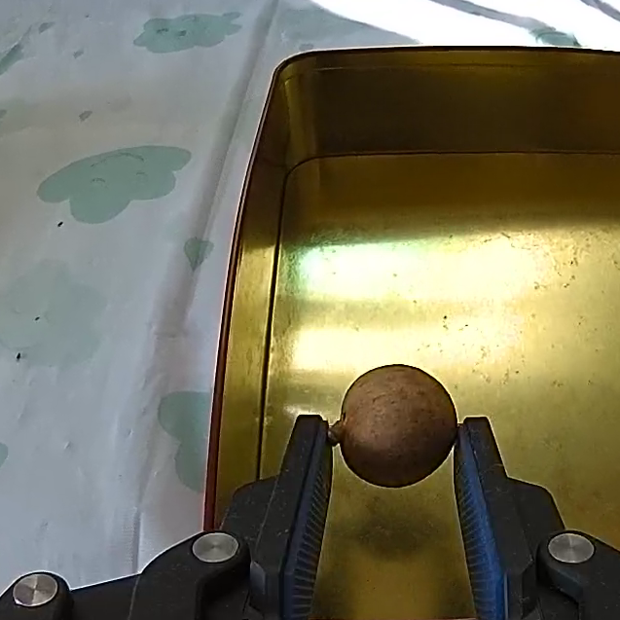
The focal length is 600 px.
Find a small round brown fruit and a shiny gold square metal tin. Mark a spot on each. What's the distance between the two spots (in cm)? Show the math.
Small round brown fruit: at (396, 423), depth ≈ 11.2 cm
Shiny gold square metal tin: at (541, 126), depth ≈ 22.2 cm
Offset in the image plane ≈ 10.4 cm
Depth offset = 22.2 - 11.2 = 11.0 cm
Total distance = √(offset in the image plane² + depth offset²) = √(10.4² + 11.0²) = 15.1 cm
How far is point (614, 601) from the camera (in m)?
0.061
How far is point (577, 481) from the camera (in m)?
0.151
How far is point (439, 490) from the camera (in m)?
0.151
